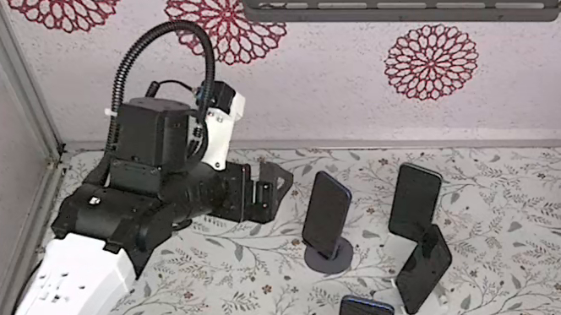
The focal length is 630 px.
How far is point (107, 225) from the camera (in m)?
0.52
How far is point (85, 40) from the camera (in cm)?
109.6
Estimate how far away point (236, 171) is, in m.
0.67
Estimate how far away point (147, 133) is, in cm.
56.3
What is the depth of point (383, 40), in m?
1.11
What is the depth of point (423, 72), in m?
1.17
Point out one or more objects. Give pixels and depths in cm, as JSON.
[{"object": "black folding phone stand", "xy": [416, 278], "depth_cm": 110.4}]
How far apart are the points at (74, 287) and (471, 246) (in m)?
0.75
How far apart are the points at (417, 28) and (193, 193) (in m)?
0.62
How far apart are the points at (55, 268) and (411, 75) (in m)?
0.83
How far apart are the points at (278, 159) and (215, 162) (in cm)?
54.6
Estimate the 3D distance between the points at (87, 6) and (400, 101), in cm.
58.5
